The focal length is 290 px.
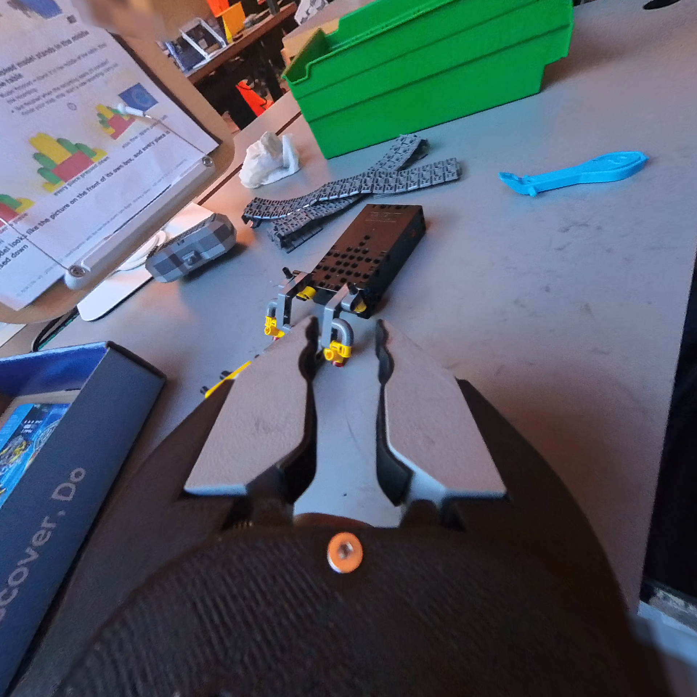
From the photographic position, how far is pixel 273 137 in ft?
1.460

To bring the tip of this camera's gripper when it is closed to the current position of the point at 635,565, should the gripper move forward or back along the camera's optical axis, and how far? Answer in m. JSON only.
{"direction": "back", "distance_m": 0.041}

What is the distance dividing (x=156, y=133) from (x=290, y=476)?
43.4cm

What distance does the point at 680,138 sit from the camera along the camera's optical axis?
221 mm

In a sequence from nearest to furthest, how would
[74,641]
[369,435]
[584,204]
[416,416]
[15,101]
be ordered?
[74,641] < [416,416] < [369,435] < [584,204] < [15,101]

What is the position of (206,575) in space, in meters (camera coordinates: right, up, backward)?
(-0.023, -0.037, -0.047)

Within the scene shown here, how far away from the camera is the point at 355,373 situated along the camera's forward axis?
202 millimetres

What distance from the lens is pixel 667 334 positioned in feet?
0.495

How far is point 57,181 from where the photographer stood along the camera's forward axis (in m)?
0.285

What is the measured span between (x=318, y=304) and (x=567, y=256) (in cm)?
18.4

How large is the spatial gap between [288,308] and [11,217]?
0.912 ft

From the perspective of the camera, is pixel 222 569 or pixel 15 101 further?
pixel 15 101

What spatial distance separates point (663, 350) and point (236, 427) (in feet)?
0.664

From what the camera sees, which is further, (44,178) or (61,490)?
(44,178)

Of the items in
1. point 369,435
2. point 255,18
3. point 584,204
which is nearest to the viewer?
point 369,435

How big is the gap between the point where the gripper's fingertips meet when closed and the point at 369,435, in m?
0.071

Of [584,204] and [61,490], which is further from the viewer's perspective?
[584,204]

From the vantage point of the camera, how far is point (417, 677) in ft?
0.125

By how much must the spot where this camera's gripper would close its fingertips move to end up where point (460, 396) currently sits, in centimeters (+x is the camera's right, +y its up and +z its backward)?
(3.4, -2.9, 6.5)

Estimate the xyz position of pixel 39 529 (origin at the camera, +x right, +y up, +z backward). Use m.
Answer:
(-0.181, -0.106, -0.171)

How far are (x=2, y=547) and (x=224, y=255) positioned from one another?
0.993 ft

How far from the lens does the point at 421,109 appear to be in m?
0.351

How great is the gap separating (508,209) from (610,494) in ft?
0.696

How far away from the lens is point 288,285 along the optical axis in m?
0.225

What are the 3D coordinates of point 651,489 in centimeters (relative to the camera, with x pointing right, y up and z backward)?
(12.5, -5.8, -12.1)

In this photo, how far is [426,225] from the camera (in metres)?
0.265

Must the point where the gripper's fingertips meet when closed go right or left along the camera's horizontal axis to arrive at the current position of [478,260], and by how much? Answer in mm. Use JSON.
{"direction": "right", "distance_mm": 99}
